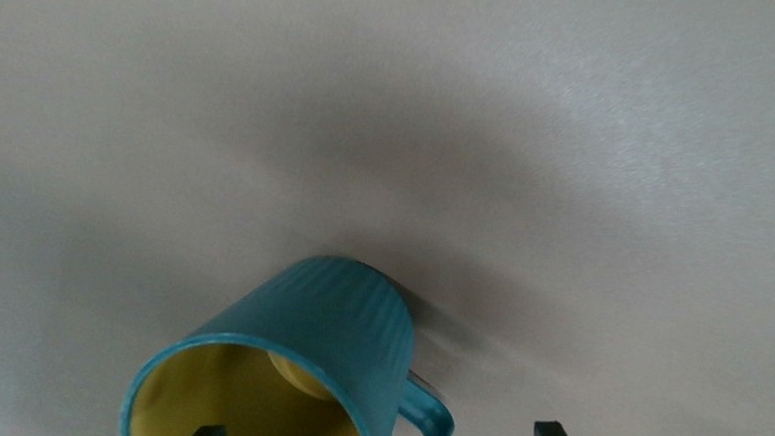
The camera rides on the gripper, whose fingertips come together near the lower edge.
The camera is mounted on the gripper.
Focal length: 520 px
1. For the cup at (317, 362), what's the left/right correction for the gripper, in inches?
left: 0.7
